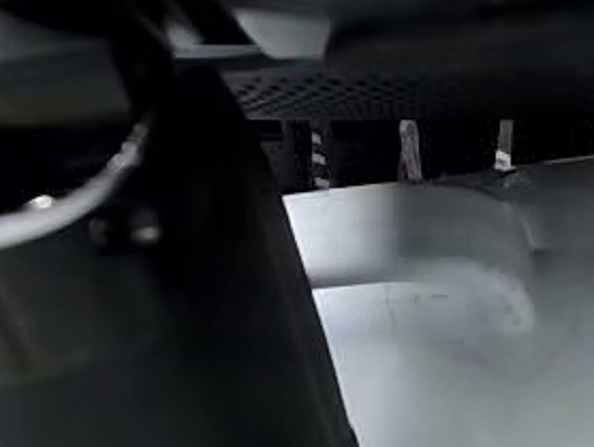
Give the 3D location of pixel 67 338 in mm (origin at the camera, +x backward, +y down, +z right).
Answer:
(-50, 9, -16)

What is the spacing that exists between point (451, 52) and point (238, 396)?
0.04 m

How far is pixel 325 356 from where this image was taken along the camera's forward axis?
6.7 centimetres

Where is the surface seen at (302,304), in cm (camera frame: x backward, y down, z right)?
(-6.3, 0.8, 0.0)

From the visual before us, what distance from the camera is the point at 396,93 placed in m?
0.08

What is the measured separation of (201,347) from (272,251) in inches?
0.44

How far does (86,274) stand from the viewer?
4.8 centimetres

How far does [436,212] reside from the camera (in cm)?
9.2

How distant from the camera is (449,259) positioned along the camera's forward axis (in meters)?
0.09

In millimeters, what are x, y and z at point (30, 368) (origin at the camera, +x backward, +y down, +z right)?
(-50, 11, -19)

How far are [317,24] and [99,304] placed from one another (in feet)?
0.09

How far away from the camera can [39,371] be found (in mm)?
50

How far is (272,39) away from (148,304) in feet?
0.08

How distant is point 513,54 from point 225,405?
0.138 feet

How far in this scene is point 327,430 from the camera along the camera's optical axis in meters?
0.07

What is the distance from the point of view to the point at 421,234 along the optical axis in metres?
0.09

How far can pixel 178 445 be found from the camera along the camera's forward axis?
0.05m
